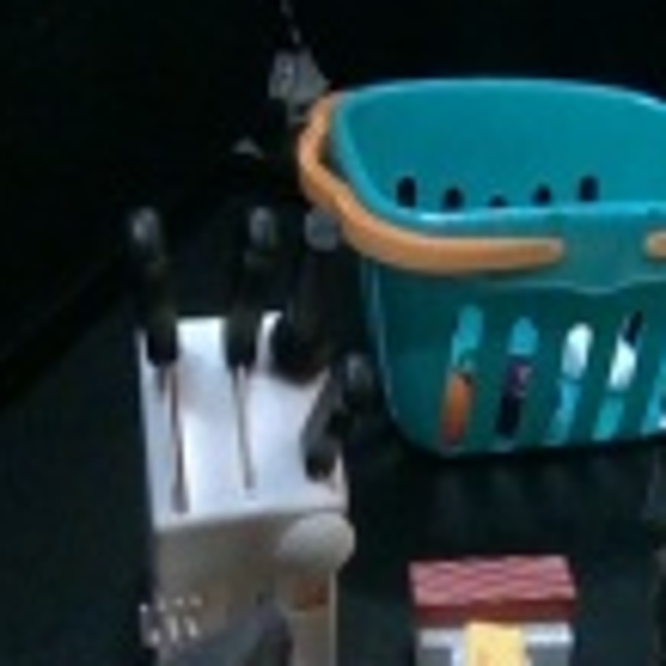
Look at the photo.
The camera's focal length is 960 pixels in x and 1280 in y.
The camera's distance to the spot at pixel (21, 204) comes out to 24 in.
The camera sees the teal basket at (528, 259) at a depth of 18 in.
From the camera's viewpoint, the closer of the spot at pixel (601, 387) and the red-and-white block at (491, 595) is the red-and-white block at (491, 595).
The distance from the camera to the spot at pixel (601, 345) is 20 in.
